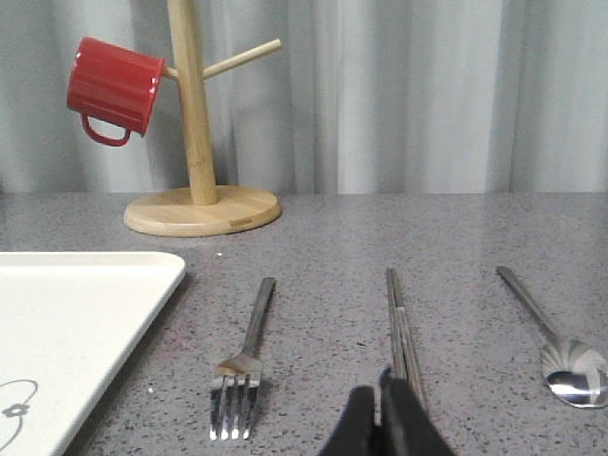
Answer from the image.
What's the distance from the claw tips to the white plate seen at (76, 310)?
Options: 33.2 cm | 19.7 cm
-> 33.2 cm
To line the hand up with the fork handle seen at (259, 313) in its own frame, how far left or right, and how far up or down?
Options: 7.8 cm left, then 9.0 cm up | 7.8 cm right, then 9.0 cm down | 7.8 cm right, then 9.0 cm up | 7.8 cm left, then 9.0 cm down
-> 7.8 cm left, then 9.0 cm down
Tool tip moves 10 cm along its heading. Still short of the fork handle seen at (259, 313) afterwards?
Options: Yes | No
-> Yes
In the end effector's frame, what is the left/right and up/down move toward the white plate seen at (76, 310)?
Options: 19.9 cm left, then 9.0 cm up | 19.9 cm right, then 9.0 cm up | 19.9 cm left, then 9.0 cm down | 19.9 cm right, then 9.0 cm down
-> 19.9 cm left, then 9.0 cm down
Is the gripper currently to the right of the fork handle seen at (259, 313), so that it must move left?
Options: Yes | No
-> Yes
